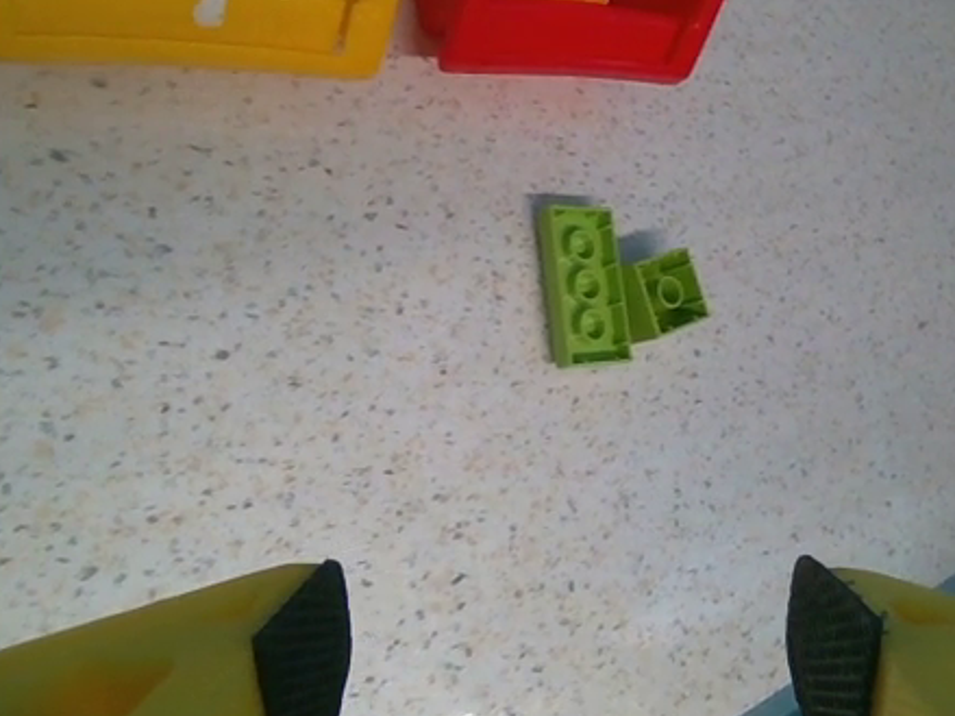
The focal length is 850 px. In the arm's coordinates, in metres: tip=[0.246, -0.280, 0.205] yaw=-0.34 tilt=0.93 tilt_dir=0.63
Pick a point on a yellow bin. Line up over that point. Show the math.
Yellow bin: at (305, 1)
Spot straight below the gripper: (170, 551)
Error right in the image ≈ 0.009 m
Error up in the image ≈ 0.159 m
Image right, in the arm's axes = (cos(yaw), sin(yaw)) = (cos(-0.34), sin(-0.34)) = (0.943, -0.333)
Image up, in the arm's axes = (-sin(yaw), cos(yaw)) = (0.333, 0.943)
Move = error right · image right + error up · image up = 0.009 · (0.943, -0.333) + 0.159 · (0.333, 0.943) = (0.061, 0.147) m
New position = tip + move = (0.246, -0.280) + (0.061, 0.147) = (0.307, -0.133) m
Distance to move = √(0.061² + 0.147²) = 0.159 m
Lined up before moving (within 0.02 m)? 0.159 ≥ 0.02, so no
